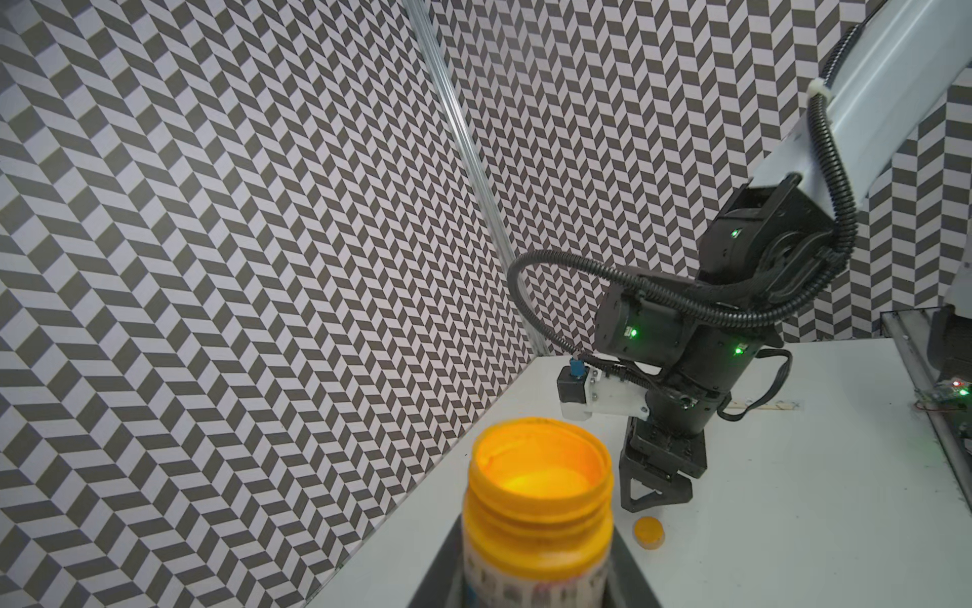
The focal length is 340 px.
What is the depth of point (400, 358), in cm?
65.8
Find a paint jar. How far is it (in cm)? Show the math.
Position in the image: (538, 522)
Edges: (462, 513), (611, 513)
Span in pixels = 611 - 462 = 149 px
Real span ≈ 3.1 cm
Depth = focal length * real span / span in pixels = 340 * 3.1 / 149 = 7.1 cm
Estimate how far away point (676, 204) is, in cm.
63.7
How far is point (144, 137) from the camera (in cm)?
42.2
